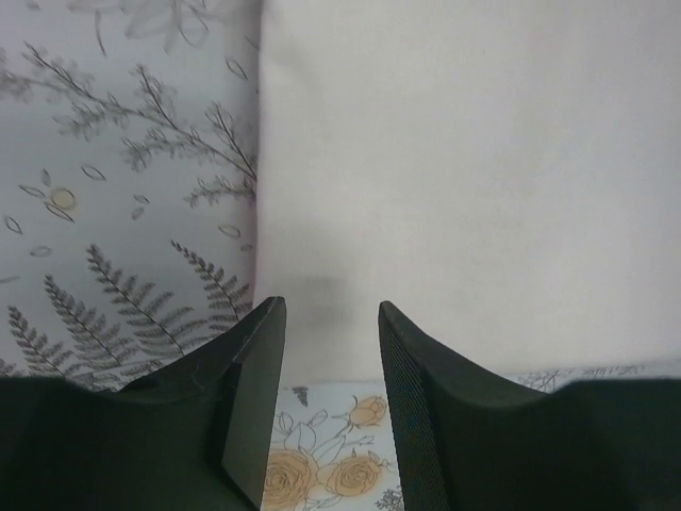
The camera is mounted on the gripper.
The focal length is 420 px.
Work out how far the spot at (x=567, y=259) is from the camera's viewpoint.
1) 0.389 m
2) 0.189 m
2
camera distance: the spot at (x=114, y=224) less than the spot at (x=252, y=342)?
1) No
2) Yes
1
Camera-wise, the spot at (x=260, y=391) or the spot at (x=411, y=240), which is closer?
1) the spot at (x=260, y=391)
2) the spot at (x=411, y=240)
1
